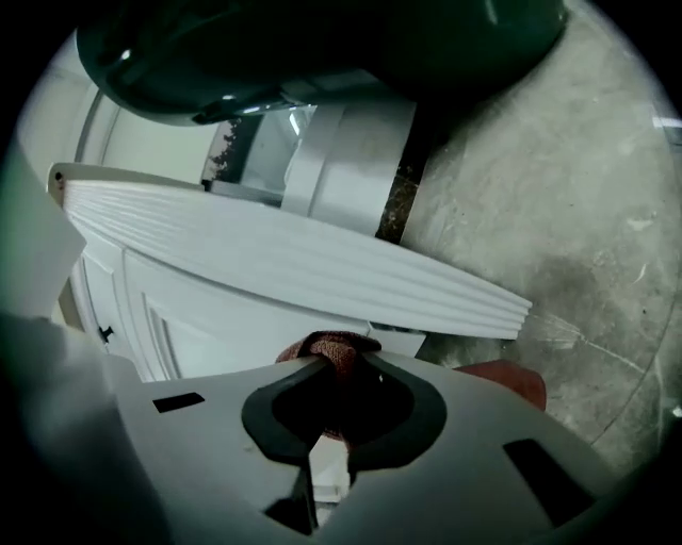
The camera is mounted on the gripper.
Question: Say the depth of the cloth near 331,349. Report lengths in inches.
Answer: 3.7

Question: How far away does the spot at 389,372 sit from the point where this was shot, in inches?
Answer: 2.9

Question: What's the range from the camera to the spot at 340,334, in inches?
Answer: 4.1

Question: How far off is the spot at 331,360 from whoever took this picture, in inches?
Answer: 3.6

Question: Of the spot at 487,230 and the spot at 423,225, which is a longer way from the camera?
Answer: spot at 423,225

